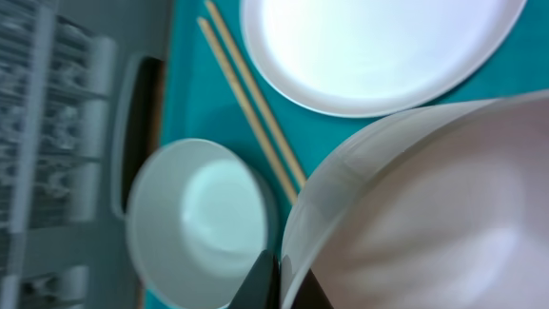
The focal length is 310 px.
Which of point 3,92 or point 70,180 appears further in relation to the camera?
point 70,180

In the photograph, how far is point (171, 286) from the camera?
0.762 feet

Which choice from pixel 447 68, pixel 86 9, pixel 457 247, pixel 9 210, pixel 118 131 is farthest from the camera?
pixel 118 131

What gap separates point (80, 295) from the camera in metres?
0.254

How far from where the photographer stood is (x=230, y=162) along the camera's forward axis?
0.256m

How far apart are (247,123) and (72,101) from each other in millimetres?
137

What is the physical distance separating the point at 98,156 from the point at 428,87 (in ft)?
0.844

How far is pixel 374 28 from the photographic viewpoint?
0.217m

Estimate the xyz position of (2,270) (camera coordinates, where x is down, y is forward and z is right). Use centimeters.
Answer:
(7.9, 21.1, -18.5)

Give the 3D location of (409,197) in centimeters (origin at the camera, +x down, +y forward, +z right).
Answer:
(2.0, 13.9, 6.2)

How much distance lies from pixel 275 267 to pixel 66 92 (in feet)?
0.767

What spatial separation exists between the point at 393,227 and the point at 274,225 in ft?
0.330

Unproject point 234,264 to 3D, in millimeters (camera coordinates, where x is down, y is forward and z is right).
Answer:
(89, 250, -32)

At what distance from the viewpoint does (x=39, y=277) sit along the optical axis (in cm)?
22.8

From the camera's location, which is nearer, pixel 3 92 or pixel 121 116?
pixel 3 92

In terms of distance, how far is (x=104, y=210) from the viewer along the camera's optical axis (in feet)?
0.871

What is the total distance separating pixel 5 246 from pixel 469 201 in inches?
11.19

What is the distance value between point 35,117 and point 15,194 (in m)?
0.055

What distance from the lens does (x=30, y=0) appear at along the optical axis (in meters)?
0.212

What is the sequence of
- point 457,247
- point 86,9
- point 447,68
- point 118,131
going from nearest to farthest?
point 457,247, point 447,68, point 86,9, point 118,131

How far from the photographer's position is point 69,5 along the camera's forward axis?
0.229 m

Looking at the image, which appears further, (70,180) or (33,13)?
(70,180)

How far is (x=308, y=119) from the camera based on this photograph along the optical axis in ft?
0.770
